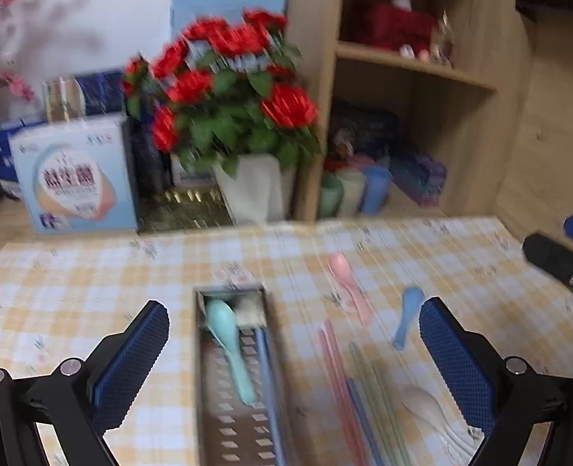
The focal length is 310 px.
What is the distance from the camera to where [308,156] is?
46.7 cm

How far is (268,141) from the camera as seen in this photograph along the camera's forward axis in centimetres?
44.8

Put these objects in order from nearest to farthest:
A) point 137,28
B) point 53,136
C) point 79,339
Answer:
point 79,339 → point 53,136 → point 137,28

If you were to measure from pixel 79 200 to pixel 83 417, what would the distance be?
0.645 meters

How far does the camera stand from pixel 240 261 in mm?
530

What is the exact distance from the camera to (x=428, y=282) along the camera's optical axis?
1.670ft

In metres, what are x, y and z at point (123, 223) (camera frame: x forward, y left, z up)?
(0.611, 0.354, 0.015)

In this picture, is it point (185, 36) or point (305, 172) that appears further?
point (305, 172)

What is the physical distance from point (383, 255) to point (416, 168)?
0.353 m

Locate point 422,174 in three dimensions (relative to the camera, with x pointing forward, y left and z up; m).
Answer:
(0.762, -0.362, 0.152)

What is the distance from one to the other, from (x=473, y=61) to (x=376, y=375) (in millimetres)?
711

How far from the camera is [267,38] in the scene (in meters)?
0.352

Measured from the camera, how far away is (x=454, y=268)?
0.543 meters

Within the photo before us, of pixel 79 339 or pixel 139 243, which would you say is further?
pixel 139 243

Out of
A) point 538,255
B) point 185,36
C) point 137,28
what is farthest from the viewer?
point 137,28

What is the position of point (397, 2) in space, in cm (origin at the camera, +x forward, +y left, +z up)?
(58.4, -27.7, 56.9)

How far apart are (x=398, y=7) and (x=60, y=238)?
950mm

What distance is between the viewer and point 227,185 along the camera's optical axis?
21.99 inches

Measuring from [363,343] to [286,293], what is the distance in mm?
142

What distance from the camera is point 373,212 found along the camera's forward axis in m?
0.734

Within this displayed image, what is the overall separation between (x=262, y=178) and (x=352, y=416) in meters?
0.395

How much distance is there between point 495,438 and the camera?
0.044 metres

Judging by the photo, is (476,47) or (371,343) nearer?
(371,343)
